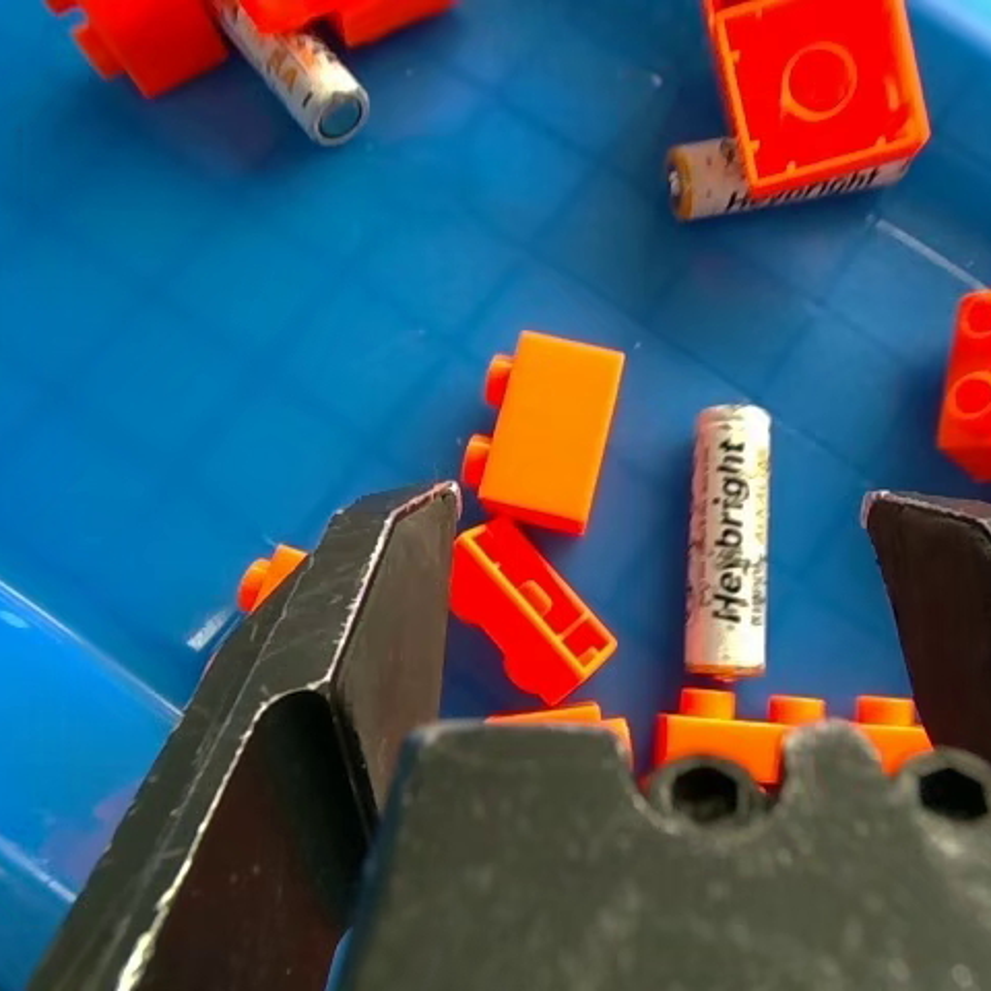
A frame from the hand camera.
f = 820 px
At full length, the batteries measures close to 2.0 inches.
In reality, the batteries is 0.6 inches wide.
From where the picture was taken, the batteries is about 6.0 inches away.
